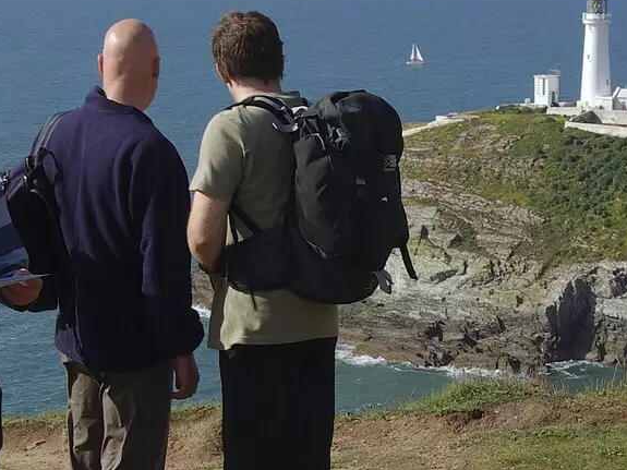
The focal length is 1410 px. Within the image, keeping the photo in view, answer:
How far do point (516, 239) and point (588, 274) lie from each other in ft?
14.4

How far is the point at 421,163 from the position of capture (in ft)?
221

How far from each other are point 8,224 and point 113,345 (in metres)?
0.69

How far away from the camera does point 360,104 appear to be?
5804 mm

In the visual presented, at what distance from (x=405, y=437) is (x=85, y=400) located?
356 cm

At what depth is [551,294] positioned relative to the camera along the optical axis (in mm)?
55357

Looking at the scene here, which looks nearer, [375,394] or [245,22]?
[245,22]

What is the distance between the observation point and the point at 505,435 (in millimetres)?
9022

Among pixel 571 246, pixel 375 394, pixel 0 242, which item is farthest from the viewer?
pixel 571 246

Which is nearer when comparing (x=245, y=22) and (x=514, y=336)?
(x=245, y=22)

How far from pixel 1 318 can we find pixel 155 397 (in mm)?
51148

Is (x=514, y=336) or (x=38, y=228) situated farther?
(x=514, y=336)

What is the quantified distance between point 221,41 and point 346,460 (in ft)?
11.9

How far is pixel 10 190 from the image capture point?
5.90 meters

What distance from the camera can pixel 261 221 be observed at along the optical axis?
5904 mm

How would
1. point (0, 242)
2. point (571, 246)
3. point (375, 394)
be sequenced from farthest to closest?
point (571, 246) → point (375, 394) → point (0, 242)

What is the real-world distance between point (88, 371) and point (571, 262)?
5283 centimetres

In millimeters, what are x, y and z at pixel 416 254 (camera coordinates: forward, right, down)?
(62090, 4526, 870)

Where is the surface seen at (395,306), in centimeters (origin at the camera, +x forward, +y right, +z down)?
(5756, 335, 294)

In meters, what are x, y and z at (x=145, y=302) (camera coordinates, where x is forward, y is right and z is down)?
(5.88, -0.69, 0.28)

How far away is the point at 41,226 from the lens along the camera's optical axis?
19.6 feet

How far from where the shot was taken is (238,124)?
5781 millimetres

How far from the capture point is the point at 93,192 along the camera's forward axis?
19.2 feet
